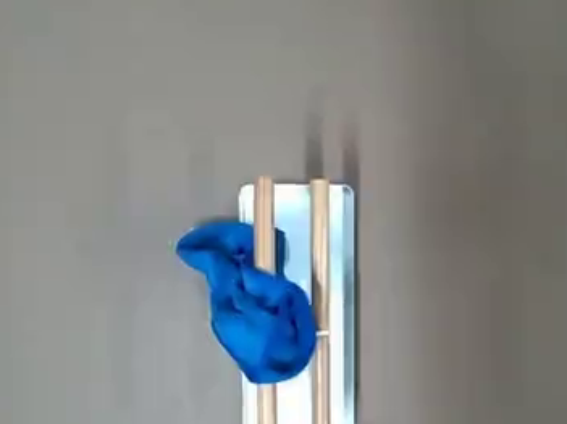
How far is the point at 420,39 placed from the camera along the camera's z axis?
0.583 meters

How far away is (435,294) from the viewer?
0.580 m

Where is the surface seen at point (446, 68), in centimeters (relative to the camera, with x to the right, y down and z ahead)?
(15.2, -13.4, 58.0)

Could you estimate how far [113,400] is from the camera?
61.1cm

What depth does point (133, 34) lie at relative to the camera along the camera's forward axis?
2.002 ft

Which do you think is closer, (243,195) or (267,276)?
(267,276)

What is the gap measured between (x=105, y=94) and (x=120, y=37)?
0.174 ft

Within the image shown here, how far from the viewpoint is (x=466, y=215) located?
0.578 m

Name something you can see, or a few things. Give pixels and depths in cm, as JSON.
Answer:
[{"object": "white two-rod rack", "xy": [294, 408], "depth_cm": 58.7}]

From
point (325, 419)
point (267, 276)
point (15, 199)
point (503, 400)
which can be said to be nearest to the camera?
point (267, 276)

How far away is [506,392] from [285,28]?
1.325 feet

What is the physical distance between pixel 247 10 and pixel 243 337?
313 millimetres

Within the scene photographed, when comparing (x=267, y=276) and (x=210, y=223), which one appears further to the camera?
(x=210, y=223)

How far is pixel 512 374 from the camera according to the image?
1.877 ft

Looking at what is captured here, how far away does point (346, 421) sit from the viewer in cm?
58.2

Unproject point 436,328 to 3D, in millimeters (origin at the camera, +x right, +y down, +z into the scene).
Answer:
(146, 111, 580)

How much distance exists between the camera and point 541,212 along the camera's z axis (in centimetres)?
57.0

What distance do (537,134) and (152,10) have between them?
1.224 ft
